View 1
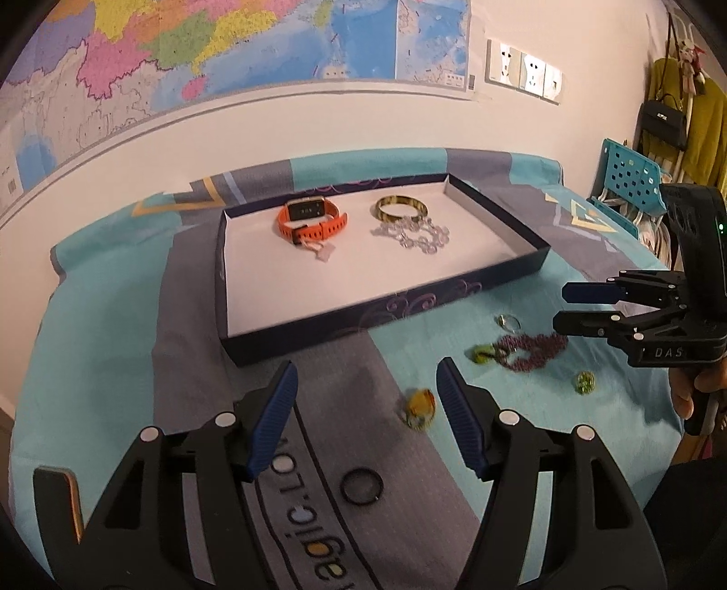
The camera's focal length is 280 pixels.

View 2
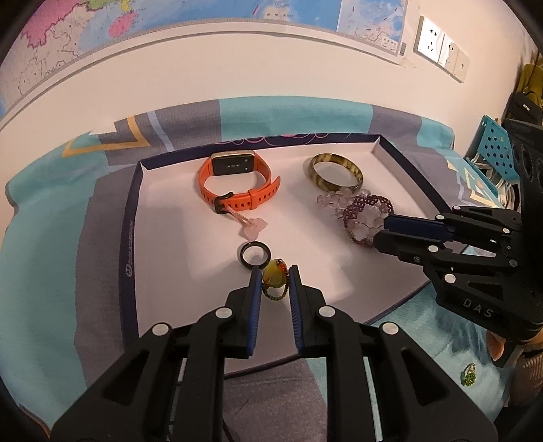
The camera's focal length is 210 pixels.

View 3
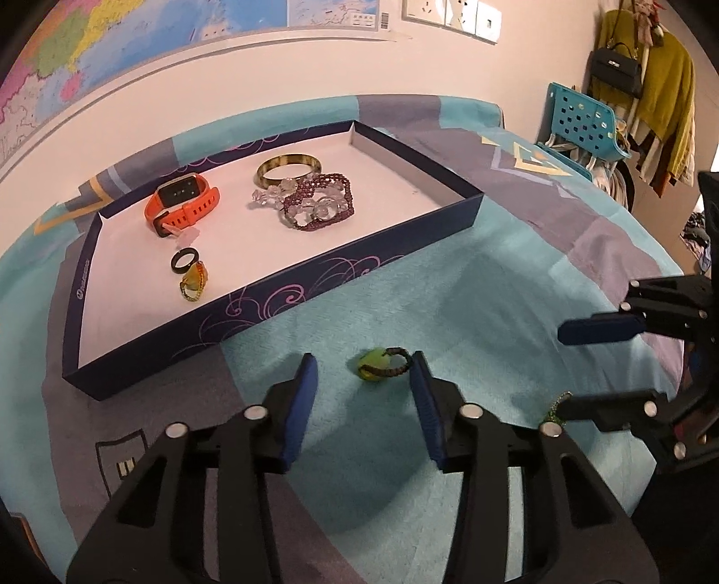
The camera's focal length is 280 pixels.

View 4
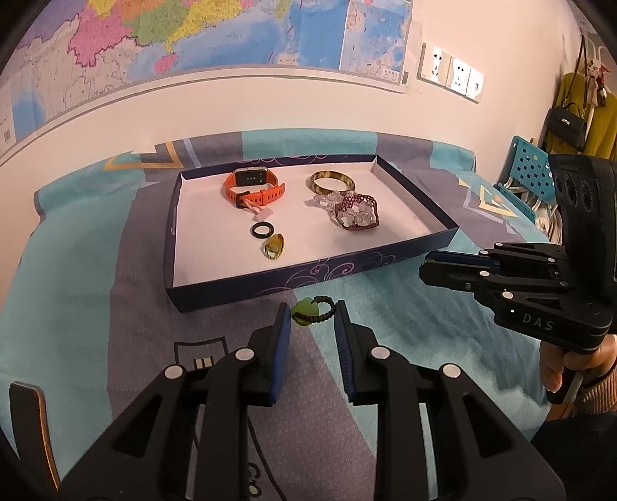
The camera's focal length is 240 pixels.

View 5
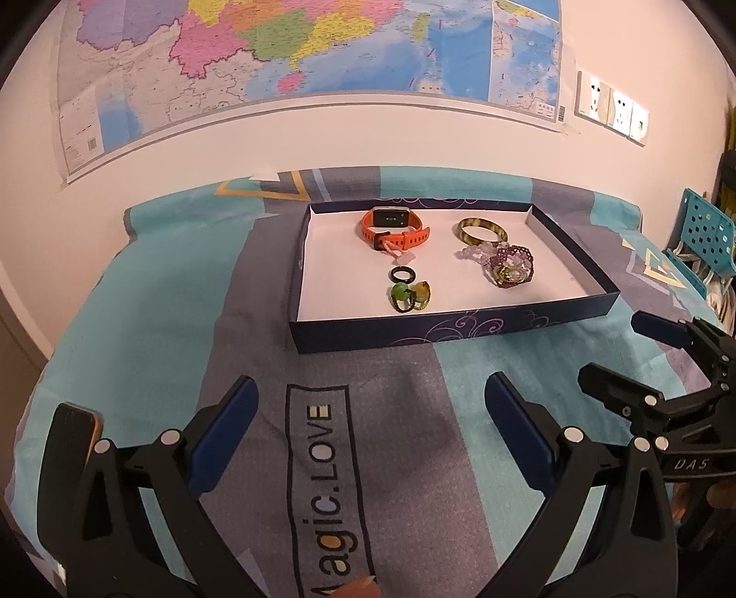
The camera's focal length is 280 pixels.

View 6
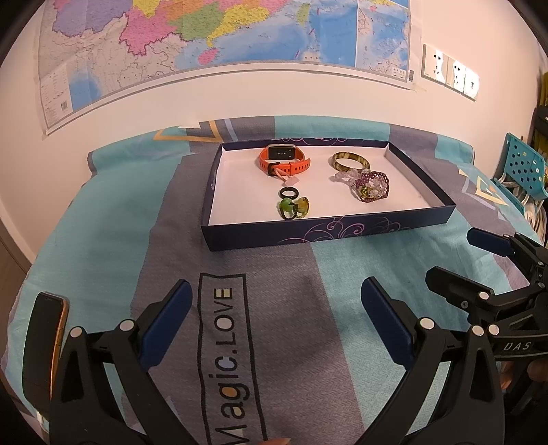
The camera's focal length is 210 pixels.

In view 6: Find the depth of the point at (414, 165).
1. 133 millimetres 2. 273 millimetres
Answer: 2. 273 millimetres
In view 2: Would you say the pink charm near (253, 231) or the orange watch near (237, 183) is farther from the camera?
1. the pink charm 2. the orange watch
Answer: 2. the orange watch
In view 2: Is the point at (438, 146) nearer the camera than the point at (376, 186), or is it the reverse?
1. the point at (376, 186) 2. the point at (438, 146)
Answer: 1. the point at (376, 186)
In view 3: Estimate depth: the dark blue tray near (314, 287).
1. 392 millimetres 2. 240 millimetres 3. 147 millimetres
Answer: 3. 147 millimetres
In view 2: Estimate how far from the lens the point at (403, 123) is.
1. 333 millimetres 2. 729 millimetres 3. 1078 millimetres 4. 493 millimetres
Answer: 1. 333 millimetres
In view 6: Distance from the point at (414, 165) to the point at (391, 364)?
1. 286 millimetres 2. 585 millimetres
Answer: 1. 286 millimetres
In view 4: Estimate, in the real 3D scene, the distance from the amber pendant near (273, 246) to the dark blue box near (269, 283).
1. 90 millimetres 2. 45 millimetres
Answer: 2. 45 millimetres
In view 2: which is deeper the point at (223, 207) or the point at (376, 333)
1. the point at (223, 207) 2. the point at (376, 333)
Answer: 1. the point at (223, 207)
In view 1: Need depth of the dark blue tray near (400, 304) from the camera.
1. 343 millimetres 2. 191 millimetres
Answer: 2. 191 millimetres
